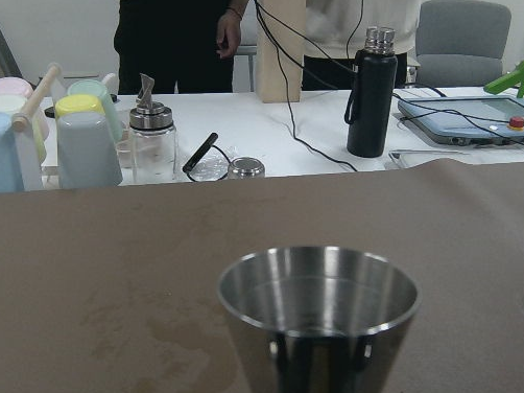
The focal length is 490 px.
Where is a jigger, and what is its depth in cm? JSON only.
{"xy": [336, 352], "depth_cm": 17.1}
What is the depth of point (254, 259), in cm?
22.7
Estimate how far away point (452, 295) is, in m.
0.403
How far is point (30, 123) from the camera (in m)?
0.528
